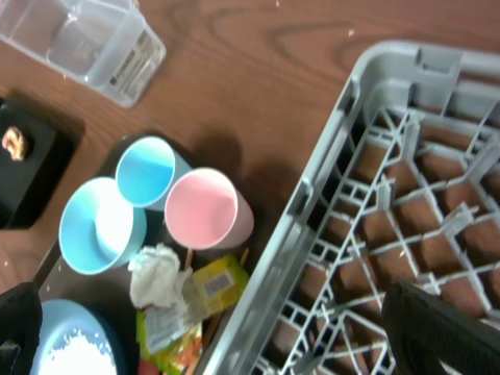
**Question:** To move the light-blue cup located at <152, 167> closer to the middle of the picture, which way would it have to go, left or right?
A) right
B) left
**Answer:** A

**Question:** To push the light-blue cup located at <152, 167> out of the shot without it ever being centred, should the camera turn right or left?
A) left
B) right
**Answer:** B

